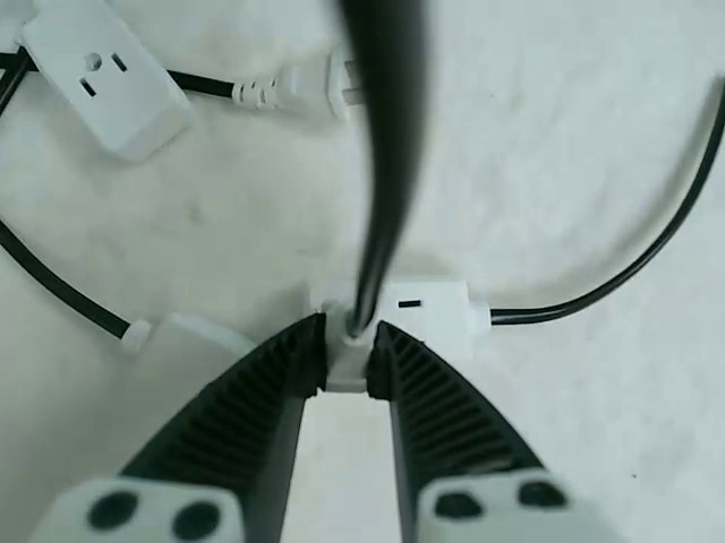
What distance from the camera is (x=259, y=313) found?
17.0 centimetres

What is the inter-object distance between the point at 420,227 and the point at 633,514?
0.371 ft

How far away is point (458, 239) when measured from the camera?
0.172 metres

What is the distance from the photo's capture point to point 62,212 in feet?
0.567

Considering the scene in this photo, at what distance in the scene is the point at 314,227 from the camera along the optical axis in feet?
0.565

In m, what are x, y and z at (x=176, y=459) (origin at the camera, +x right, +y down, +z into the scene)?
(-0.029, 0.032, 0.084)

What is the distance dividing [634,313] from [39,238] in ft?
0.650

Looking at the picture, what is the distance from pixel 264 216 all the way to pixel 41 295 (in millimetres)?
77

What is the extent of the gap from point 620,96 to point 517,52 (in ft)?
0.125

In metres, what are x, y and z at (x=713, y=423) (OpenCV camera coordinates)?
(0.115, 0.051, 0.165)

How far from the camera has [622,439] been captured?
16.5 centimetres

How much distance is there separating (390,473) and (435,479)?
0.090 meters

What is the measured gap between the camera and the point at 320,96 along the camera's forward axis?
0.170 metres

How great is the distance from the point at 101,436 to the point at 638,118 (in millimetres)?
207

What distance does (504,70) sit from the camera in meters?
0.178

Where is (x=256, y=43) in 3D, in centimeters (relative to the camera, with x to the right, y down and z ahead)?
(-3.5, -7.7, 17.9)

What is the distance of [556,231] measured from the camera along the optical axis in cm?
17.2

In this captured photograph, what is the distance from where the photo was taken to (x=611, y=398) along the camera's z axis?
0.166m
